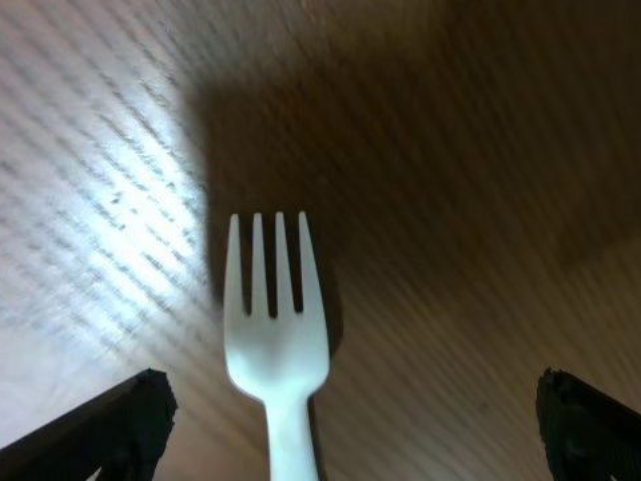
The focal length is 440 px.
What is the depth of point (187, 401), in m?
0.130
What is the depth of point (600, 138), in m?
0.100
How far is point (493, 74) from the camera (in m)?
0.092
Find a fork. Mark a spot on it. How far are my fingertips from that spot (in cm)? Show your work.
Where the fingertips would meet: at (346, 395), depth ≈ 9.5 cm
Fork: at (277, 348), depth ≈ 11.0 cm
Forward = object depth − fingertip depth = 11.0 − 9.5 = 1.5 cm
Right of the fingertips ≈ -1.8 cm
Down from the fingertips ≈ -0.7 cm
Straight-line distance = √(forward² + right² + down²) = √(1.5² + (-1.8)² + (-0.7)²) = 2.4 cm
